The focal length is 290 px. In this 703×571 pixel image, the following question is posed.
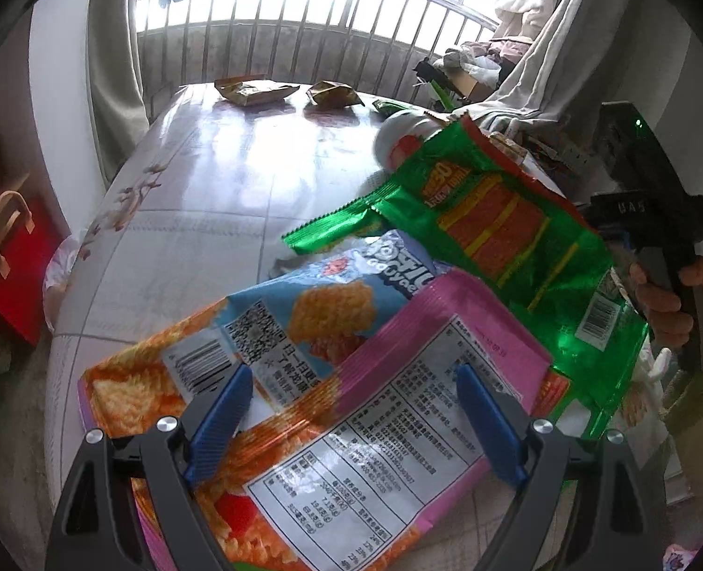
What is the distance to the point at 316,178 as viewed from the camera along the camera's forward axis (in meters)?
0.23

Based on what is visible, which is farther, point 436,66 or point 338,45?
point 338,45

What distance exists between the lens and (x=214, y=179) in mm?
204

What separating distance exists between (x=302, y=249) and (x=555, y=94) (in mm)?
1262

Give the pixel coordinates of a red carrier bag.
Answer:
(11, 276)

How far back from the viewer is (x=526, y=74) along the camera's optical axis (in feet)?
2.61

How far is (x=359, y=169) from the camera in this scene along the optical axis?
0.26 m

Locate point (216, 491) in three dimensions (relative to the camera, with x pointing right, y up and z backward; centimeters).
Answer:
(-5.2, -7.9, -8.1)

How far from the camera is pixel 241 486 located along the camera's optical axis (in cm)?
8.4

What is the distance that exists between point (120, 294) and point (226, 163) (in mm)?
149

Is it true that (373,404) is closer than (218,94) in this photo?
Yes

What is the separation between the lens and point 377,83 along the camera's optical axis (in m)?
1.75

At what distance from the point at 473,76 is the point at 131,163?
1.58 metres

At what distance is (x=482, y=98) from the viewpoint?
1.15 m

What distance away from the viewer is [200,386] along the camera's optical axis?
0.10 m

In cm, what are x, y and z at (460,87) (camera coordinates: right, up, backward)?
(59.7, 109.8, -123.5)

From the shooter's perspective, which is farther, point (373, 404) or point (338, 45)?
point (338, 45)

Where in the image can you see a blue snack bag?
[333,299]

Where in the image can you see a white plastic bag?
(62, 267)

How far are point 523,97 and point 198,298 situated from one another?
1358 millimetres
